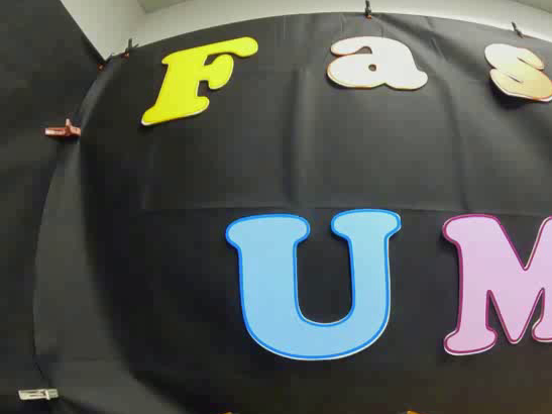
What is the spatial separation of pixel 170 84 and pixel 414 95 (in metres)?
0.600

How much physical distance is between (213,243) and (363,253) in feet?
0.947

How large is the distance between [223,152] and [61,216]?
48.5cm

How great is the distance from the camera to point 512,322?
466 mm

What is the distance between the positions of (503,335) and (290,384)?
0.449m

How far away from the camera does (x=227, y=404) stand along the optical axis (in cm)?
57.5

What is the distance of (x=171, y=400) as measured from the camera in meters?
0.604

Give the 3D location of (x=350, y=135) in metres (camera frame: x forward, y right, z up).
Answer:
(0.625, 0.144, 0.166)

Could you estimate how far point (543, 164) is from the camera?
52.4 centimetres

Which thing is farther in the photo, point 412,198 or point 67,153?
point 67,153

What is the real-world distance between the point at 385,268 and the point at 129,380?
65.6cm

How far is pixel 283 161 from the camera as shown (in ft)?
2.108

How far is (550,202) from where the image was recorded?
49.9cm

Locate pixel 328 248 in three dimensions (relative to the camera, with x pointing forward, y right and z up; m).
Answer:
(0.572, 0.095, -0.085)

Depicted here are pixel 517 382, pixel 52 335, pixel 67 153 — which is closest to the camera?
pixel 517 382

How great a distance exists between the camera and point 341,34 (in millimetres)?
736

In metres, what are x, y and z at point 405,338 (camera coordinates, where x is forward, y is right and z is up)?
(0.510, 0.236, -0.270)

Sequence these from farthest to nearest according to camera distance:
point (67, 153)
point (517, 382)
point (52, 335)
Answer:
point (67, 153) > point (52, 335) > point (517, 382)

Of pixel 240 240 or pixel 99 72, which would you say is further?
pixel 99 72

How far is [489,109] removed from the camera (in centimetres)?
58.8

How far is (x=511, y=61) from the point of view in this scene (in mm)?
612

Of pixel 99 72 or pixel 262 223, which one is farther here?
pixel 99 72

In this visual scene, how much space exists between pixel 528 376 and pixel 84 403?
1.022m
